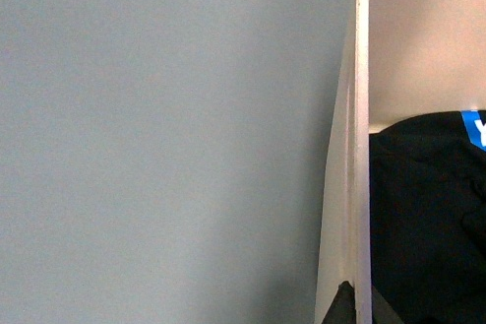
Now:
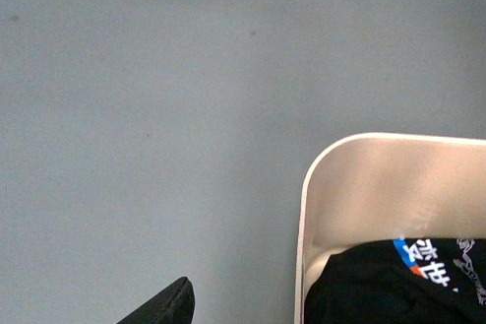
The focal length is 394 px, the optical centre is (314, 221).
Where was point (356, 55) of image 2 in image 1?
out of view
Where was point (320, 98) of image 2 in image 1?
out of view
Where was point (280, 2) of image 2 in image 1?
out of view
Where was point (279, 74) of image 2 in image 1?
out of view
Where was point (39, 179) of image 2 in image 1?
out of view
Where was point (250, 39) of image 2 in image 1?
out of view
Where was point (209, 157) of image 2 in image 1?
out of view
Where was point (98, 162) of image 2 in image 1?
out of view
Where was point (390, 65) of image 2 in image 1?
out of view
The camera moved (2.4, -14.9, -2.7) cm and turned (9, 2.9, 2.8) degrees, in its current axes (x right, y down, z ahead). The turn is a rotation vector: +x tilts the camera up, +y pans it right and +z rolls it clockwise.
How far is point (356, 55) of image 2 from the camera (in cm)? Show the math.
Same point in image 1: out of view, so can't triangulate
Depth ~ 61.4 cm
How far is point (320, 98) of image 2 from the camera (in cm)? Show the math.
Same point in image 1: out of view, so can't triangulate
Depth ~ 57.6 cm
